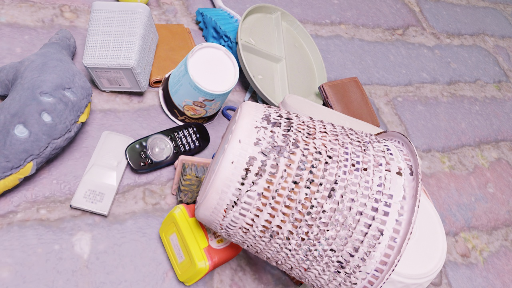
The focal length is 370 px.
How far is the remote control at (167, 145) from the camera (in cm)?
55.8
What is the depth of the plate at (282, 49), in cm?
70.3
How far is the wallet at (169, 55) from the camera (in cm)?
66.0
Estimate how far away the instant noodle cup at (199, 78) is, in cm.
56.9
